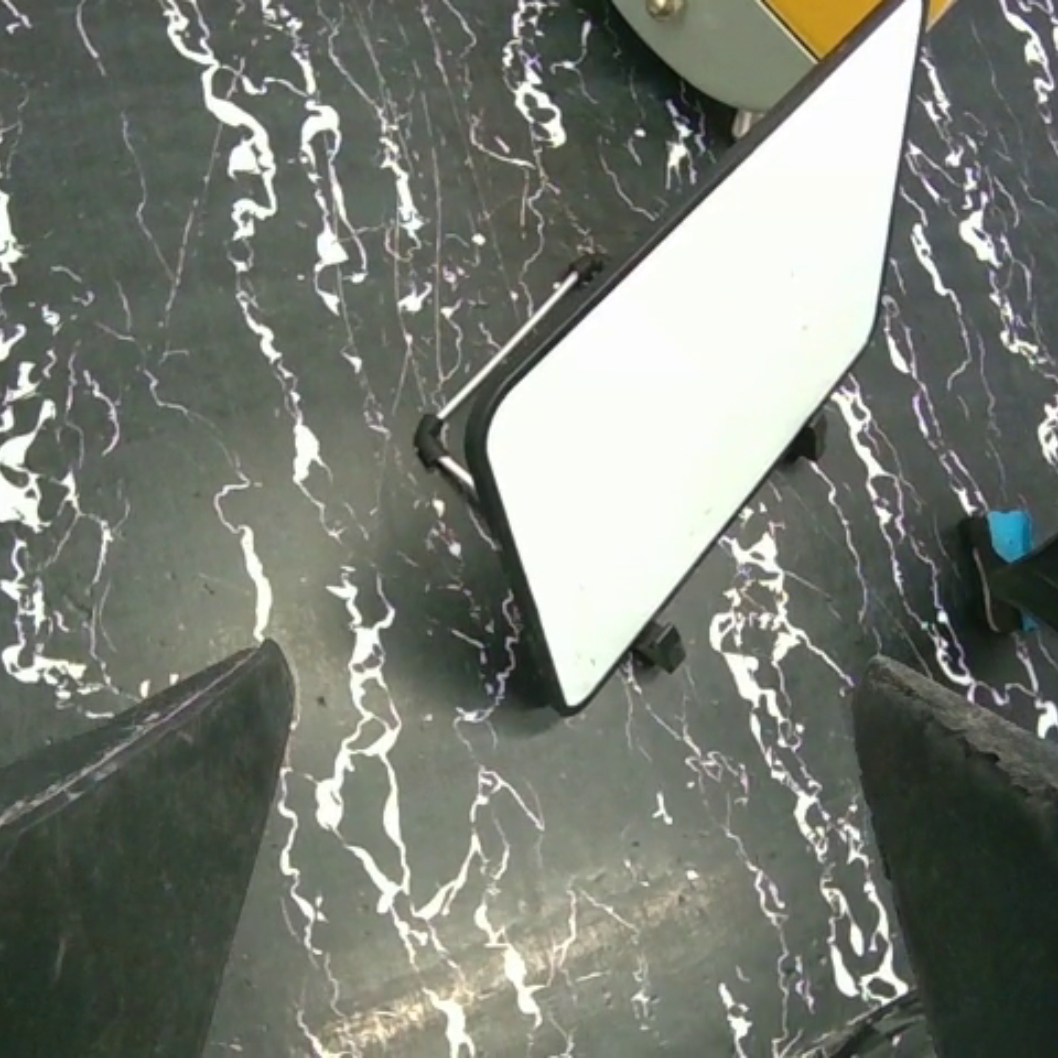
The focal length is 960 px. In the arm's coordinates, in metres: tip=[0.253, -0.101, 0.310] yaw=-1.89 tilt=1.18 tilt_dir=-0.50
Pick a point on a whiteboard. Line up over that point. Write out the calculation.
Whiteboard: at (631, 435)
Going straight down, the gripper lands at: (311, 747)
Gap right in the picture: about 0.090 m
Gap up in the picture: about 0.110 m
Picture right, in the arm's axes = (cos(yaw), sin(yaw)) = (cos(-1.89), sin(-1.89)) = (-0.314, -0.949)
Picture up, in the arm's axes = (-sin(yaw), cos(yaw)) = (0.949, -0.314)
Move = gap right * picture right + gap up * picture up = 0.090 * (-0.314, -0.949) + 0.110 * (0.949, -0.314) = (0.076, -0.120) m
New position = tip + move = (0.253, -0.101) + (0.076, -0.120) = (0.329, -0.221) m
Length of the move = sqrt(0.076^2 + (-0.120)^2) = 0.142 m
Lined up before moving (within 0.02 m)? 0.142 >= 0.02, so no
